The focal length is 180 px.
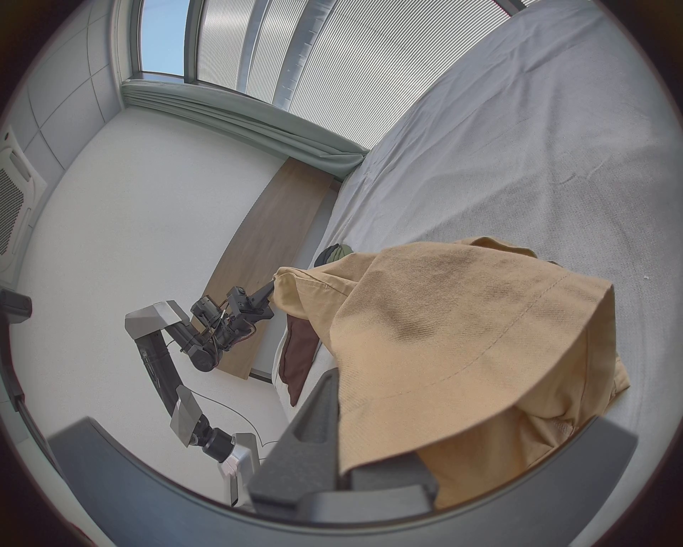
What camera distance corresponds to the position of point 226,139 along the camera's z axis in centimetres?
112.9

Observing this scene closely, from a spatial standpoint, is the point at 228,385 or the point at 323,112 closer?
the point at 228,385

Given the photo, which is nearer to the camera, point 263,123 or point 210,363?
point 210,363

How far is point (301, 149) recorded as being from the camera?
1106 mm

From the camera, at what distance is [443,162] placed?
0.311m

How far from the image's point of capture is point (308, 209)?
1.218 meters

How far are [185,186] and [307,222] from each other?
0.889 m

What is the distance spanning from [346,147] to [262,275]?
3.253 feet

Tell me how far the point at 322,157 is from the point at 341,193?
11.63 inches

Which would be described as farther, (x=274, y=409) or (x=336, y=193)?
(x=336, y=193)

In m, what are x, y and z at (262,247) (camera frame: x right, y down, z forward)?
(-0.460, -0.153, 1.033)

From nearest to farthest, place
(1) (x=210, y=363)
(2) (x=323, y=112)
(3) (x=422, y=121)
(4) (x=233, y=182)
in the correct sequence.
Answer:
(1) (x=210, y=363)
(3) (x=422, y=121)
(2) (x=323, y=112)
(4) (x=233, y=182)

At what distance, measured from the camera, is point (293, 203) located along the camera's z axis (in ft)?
3.876

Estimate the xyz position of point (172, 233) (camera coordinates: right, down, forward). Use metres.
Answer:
(-1.012, -0.244, 0.853)

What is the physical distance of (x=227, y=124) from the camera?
0.986 meters

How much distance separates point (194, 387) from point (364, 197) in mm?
1226

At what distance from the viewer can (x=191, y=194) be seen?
94.6 cm

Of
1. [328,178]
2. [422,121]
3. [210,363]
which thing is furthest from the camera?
[328,178]

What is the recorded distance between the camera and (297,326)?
56.9 centimetres

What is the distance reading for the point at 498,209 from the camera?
17.2 cm

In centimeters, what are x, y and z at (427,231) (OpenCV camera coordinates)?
(14.4, -6.9, 28.5)

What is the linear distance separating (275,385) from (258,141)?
1.534 meters

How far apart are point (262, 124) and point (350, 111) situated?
0.603m
